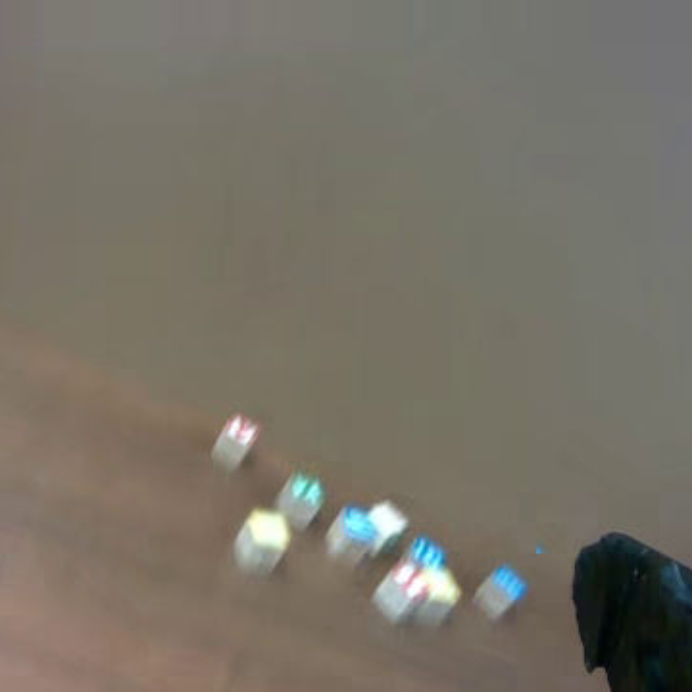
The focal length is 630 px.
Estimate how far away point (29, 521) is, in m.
0.429
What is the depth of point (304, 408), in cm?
67.0
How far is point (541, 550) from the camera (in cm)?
72.7
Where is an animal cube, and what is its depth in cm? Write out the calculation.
Location: (262, 541)
Edge pixels: (249, 569), (276, 514)
Size in pixels = sqrt((276 - 249)^2 + (569 - 514)^2) = 61 px
Real size: about 4.8 cm
Distance = focal length * real size / size in pixels = 630 * 4.8 / 61 = 49.6 cm
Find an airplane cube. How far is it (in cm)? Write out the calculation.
Location: (502, 589)
Edge pixels: (481, 610), (517, 575)
Size in pixels = sqrt((517 - 481)^2 + (610 - 575)^2) = 50 px
Real size: about 4.9 cm
Distance = focal length * real size / size in pixels = 630 * 4.9 / 50 = 61.7 cm
